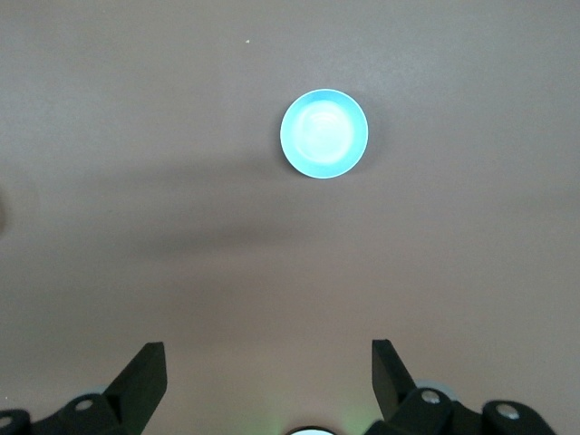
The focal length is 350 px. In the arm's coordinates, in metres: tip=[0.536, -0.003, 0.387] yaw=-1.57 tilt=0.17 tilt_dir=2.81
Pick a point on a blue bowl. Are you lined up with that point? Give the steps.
Blue bowl: pixel (323, 132)
Going straight down, the gripper lands at: (296, 188)
Offset right in the picture: about 0.041 m
Offset up in the picture: about 0.084 m
Picture right, in the arm's axes = (cos(yaw), sin(yaw)) = (cos(-1.57), sin(-1.57)) = (0.001, -1.000)
Picture up, in the arm's axes = (-sin(yaw), cos(yaw)) = (1.000, 0.001)
Move = offset right * picture right + offset up * picture up = 0.041 * (0.001, -1.000) + 0.084 * (1.000, 0.001) = (0.084, -0.041) m
Goal = tip + move = (0.536, -0.003) + (0.084, -0.041) = (0.620, -0.044) m
Length of the move = sqrt(0.084^2 + (-0.041)^2) = 0.093 m
Lined up (within 0.02 m)? 0.093 >= 0.02, so no
